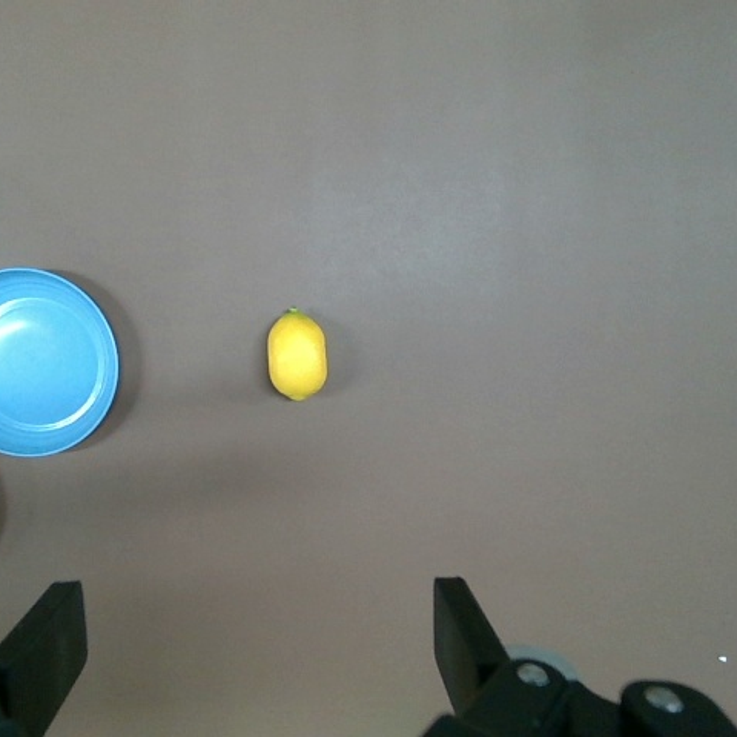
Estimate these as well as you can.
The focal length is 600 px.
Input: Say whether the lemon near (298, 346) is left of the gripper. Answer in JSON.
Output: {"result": false}
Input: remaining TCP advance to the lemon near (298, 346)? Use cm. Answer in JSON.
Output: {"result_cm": 41.9}
